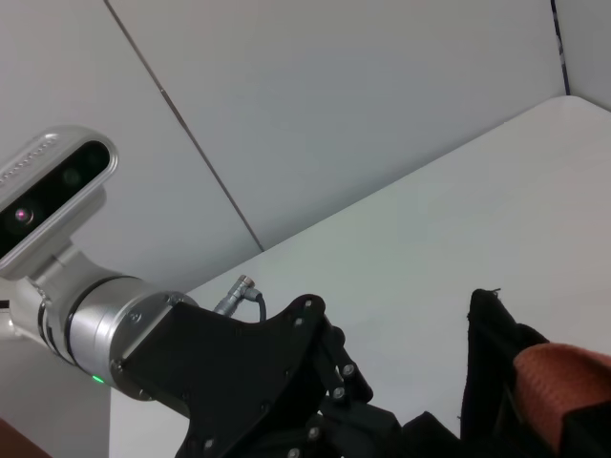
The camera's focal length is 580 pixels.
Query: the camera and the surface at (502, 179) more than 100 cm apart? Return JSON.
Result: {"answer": false}
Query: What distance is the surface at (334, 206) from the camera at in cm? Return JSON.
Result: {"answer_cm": 68.9}
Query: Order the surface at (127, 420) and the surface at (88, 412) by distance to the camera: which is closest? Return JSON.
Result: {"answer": "surface at (127, 420)"}
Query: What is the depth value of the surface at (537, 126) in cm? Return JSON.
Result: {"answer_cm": 65.9}
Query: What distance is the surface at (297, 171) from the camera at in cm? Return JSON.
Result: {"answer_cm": 64.8}
